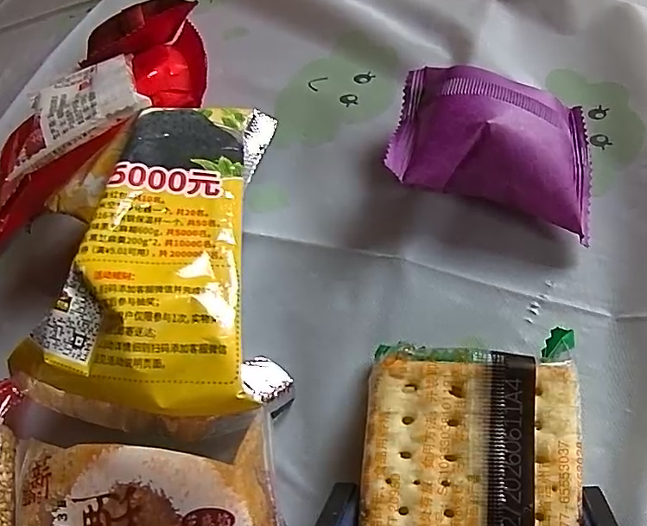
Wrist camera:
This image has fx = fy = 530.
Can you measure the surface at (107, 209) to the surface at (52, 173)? 46 mm.
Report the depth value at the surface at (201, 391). 121 mm.
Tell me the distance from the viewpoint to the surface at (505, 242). 149 mm.
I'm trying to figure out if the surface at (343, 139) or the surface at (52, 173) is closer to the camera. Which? The surface at (52, 173).
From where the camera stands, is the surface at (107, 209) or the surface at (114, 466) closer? The surface at (114, 466).
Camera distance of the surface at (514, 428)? 102 mm.
